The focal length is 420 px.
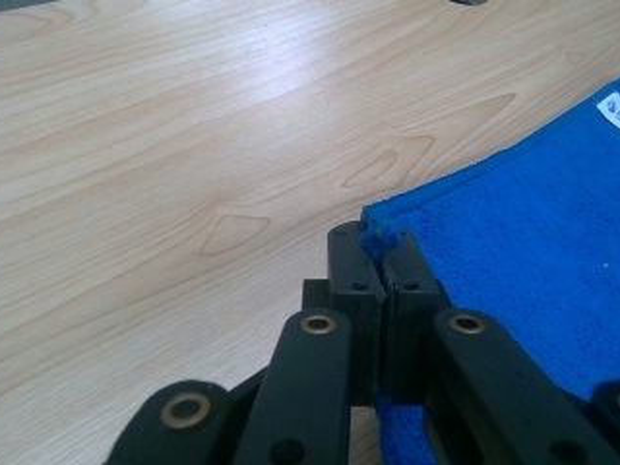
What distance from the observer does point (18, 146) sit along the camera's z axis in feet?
0.598

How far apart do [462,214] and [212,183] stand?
0.366 feet

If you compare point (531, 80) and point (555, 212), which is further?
point (531, 80)

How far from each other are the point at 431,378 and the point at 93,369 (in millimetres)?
112

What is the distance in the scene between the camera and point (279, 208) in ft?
0.591

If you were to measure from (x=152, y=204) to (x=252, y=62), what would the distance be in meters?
0.105

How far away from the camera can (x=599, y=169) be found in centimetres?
21.2

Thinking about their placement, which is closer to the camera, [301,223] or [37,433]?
[37,433]

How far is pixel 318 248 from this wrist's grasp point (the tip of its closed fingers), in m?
0.059

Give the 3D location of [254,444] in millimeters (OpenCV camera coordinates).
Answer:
(-6, 25, 49)

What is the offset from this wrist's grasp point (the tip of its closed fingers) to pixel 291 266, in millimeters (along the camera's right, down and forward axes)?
(-20, 6, 53)

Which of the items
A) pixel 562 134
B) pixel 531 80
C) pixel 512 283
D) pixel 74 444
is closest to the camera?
pixel 74 444

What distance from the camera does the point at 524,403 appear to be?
0.053 meters

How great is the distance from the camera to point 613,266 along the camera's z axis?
7.06 inches

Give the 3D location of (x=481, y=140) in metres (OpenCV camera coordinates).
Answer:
(0.091, -0.049, 0.219)

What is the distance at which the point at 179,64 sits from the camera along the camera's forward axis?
0.223m

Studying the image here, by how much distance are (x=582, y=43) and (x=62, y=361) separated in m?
0.355

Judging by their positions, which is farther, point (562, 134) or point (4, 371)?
point (562, 134)

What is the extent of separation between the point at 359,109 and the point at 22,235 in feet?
0.529

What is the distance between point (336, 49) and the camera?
0.247 m

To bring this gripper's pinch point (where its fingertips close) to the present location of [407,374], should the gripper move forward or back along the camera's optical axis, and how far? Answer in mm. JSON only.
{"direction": "back", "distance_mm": 33}

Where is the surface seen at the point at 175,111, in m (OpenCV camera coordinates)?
(-0.065, -0.058, 0.204)

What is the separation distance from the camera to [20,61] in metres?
0.210

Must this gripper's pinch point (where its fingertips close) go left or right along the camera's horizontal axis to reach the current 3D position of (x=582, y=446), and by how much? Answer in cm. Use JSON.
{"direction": "right", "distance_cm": 1.8}

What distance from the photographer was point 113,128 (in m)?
0.193

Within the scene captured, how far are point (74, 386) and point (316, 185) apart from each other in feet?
0.388

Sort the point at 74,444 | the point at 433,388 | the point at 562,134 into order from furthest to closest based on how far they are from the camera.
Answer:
1. the point at 562,134
2. the point at 74,444
3. the point at 433,388
